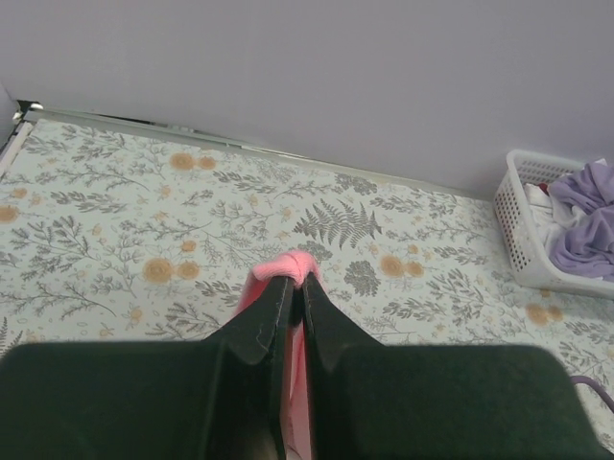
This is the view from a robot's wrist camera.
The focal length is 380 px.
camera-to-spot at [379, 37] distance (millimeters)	525
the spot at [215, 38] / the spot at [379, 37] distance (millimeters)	234
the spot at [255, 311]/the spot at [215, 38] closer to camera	spot at [255, 311]
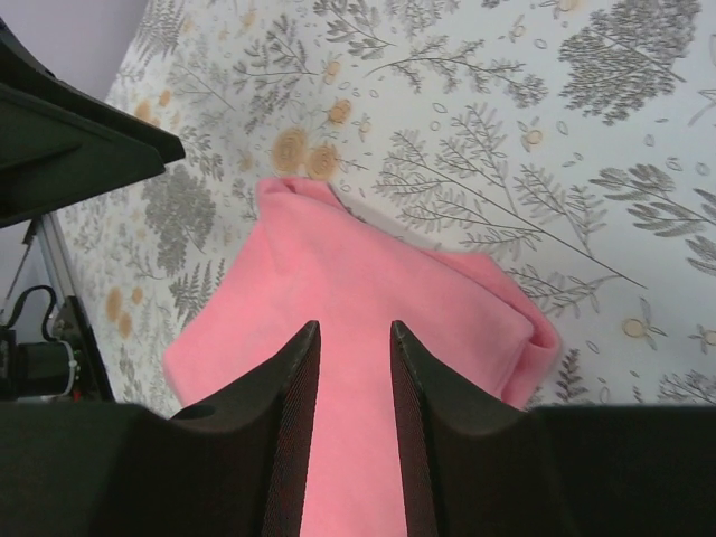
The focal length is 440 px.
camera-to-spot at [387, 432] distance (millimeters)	241
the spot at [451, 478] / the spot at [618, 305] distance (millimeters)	181
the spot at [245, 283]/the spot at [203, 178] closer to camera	spot at [245, 283]
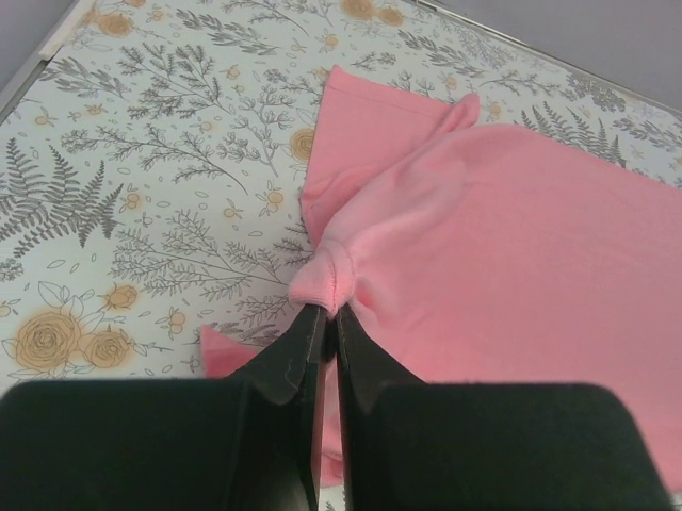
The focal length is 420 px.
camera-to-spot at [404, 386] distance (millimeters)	33
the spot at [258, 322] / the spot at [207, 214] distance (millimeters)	101
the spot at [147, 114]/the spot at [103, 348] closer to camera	spot at [103, 348]
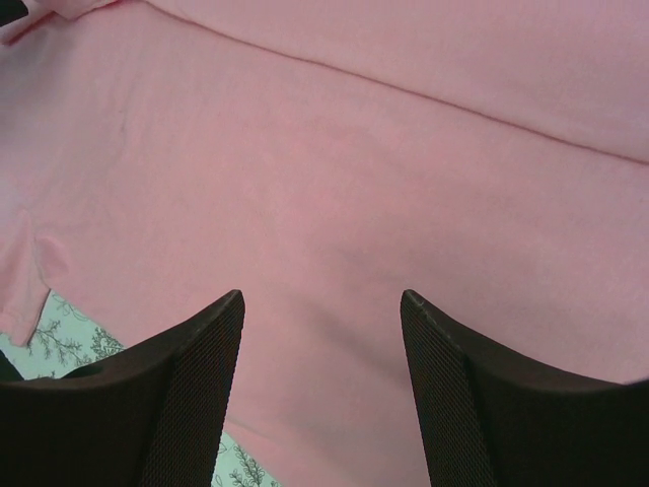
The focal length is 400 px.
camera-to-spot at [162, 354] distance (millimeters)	86
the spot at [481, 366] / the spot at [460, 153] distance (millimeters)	134
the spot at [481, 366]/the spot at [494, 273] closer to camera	spot at [481, 366]
